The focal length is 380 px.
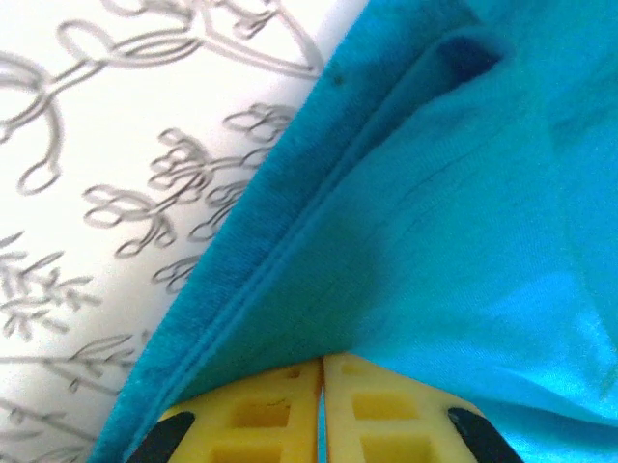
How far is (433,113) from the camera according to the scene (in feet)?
0.234

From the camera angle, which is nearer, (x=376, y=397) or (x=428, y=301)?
(x=376, y=397)

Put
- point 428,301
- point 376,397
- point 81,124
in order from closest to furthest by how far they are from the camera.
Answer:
1. point 81,124
2. point 376,397
3. point 428,301

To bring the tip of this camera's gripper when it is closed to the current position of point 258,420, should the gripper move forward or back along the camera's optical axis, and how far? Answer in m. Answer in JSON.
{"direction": "back", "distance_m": 0.027}

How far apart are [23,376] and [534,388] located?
149mm

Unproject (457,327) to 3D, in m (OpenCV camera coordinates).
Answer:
(0.039, 0.026, 0.101)

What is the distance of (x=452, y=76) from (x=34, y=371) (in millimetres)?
91

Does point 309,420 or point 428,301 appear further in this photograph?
point 428,301

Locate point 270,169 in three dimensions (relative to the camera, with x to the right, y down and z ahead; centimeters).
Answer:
(-0.7, -1.1, 6.5)

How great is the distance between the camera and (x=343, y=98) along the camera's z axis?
0.066 meters

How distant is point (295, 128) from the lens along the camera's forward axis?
6.5 cm

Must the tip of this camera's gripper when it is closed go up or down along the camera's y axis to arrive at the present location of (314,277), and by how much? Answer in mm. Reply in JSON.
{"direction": "up", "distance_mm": 25}

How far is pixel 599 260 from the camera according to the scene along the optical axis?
0.123 meters

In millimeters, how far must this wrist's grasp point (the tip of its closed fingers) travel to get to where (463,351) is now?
41

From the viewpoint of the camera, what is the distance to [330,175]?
69 mm

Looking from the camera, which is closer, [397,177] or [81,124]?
[81,124]

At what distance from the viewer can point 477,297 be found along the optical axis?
0.329 ft

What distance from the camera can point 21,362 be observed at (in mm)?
60

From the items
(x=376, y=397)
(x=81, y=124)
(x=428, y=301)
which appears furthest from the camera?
(x=428, y=301)

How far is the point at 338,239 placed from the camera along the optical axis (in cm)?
7.3

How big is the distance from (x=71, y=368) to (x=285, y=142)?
54 mm

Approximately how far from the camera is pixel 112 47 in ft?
0.163

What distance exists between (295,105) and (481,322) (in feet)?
0.260

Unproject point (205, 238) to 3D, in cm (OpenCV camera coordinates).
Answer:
(-1.9, 0.1, 6.7)

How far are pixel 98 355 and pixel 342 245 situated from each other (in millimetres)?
49

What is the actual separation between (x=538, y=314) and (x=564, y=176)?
0.043m

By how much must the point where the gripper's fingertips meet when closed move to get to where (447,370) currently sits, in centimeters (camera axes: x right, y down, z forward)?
(3.7, 0.5, 1.3)
